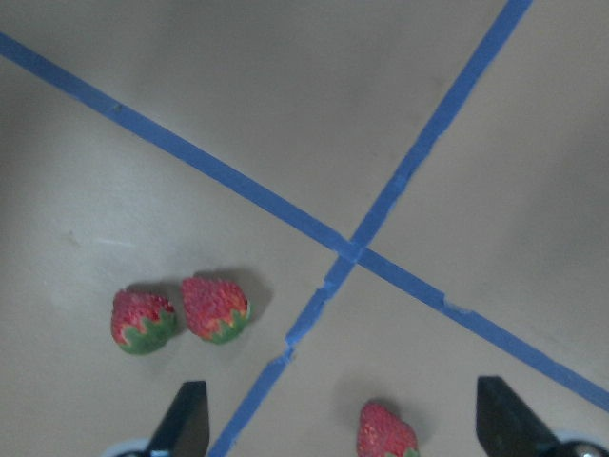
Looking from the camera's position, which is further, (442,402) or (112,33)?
(442,402)

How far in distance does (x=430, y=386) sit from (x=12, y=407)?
23.8cm

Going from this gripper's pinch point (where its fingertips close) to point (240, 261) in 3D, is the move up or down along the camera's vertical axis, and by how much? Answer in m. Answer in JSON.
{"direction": "up", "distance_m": 0.042}

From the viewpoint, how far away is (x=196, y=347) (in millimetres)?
242

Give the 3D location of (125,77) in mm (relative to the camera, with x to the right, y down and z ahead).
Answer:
(-87, -74, 213)

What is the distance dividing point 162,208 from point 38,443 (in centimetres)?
16.3

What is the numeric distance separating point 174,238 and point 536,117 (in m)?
0.188

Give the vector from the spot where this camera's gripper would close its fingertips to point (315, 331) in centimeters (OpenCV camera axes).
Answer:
(-0.7, -0.3, 7.7)

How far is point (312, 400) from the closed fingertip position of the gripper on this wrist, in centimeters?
9.4

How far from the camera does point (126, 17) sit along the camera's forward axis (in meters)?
0.208

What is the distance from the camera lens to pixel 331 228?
0.225 m

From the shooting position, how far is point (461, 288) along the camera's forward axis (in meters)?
0.229

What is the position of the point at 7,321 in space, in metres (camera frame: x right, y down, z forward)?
(-0.165, 0.050, 0.242)

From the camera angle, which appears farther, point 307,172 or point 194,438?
point 307,172

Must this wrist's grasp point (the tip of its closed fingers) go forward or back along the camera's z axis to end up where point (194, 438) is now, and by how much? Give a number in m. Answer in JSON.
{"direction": "back", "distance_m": 0.031}

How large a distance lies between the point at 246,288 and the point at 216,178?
0.194 feet

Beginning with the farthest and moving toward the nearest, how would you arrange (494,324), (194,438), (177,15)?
(494,324)
(177,15)
(194,438)

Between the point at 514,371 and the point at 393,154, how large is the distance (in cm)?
13.5

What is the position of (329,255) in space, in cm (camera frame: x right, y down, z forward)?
(1.2, 1.3, 22.8)

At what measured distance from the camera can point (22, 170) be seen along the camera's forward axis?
0.737 ft

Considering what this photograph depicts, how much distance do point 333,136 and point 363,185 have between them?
28 mm

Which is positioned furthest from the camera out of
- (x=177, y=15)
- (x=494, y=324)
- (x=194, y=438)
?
(x=494, y=324)

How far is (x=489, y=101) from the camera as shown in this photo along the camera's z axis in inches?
8.24

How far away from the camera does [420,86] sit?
0.209 m

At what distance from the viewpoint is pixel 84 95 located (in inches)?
8.49

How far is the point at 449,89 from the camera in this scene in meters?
0.209

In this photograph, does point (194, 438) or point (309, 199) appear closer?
point (194, 438)
